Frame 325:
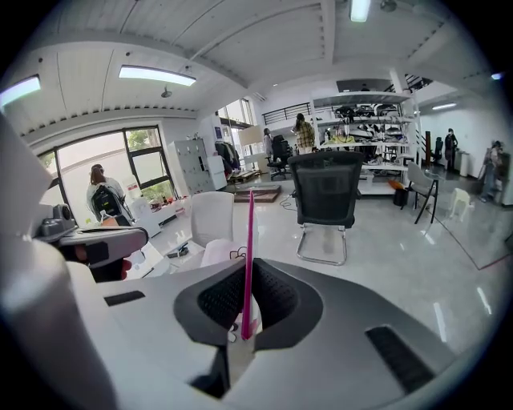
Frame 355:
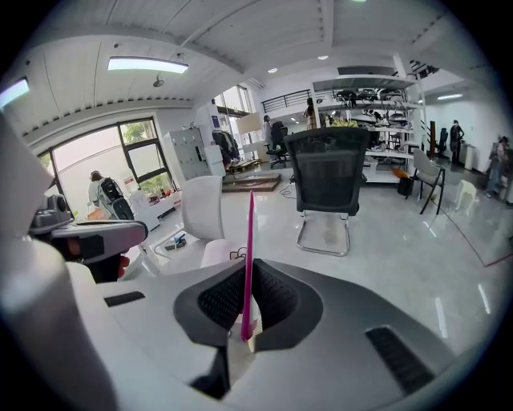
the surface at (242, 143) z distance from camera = 5.03 m.
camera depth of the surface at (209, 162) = 3.26 m.
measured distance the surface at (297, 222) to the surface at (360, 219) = 0.78 m.
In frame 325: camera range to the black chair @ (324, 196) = 0.82 m.
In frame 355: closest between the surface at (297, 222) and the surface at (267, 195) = The surface at (297, 222).
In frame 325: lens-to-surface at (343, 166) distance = 0.63 m.
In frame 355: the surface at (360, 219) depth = 1.14 m.
